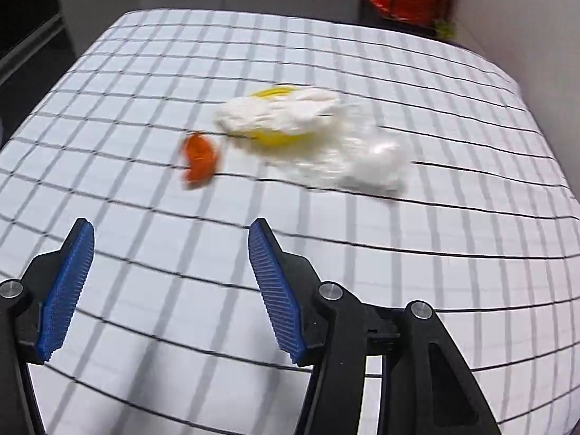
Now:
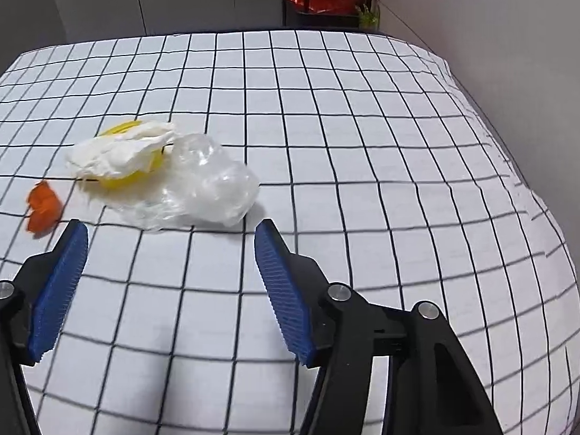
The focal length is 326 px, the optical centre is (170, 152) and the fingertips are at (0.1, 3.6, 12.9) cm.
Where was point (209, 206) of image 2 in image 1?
[374, 170]
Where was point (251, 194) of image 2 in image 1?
[407, 163]
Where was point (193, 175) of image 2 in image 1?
[359, 141]
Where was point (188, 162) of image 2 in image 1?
[352, 129]
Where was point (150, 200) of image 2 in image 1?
[314, 160]
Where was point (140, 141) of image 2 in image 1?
[312, 103]
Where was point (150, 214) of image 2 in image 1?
[314, 173]
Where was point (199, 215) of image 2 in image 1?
[363, 178]
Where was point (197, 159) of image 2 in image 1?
[362, 128]
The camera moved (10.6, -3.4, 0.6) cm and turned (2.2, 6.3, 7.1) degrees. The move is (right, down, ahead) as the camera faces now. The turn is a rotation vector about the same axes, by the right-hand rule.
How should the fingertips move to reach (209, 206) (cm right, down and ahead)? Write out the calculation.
Match in image 1: (374, 170)
Lens distortion: too large to triangulate
Estimated depth ≈ 22.0 cm
Right of the camera = (x - centre x) · depth / focal length = (209 - 170) · 22.0 / 326 = 2.6 cm
Down from the camera = (y - centre y) · depth / focal length = (206 - 152) · 22.0 / 326 = 3.6 cm
From the fingertips = (right, down, depth) - fingertips = (2.6, 3.6, 22.0) - (0.1, 3.6, 12.9) = (2.5, 0.0, 9.1) cm
Between the fingers? no
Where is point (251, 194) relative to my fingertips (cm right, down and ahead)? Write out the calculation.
Match in image 1: (407, 163)
Lens distortion: too large to triangulate
Estimated depth ≈ 21.5 cm
Right of the camera ≈ 5.5 cm
Down from the camera ≈ 2.9 cm
From the fingertips = (right, down, depth) - fingertips = (5.5, 2.9, 21.5) - (0.1, 3.6, 12.9) = (5.4, -0.7, 8.6) cm
Between the fingers? no
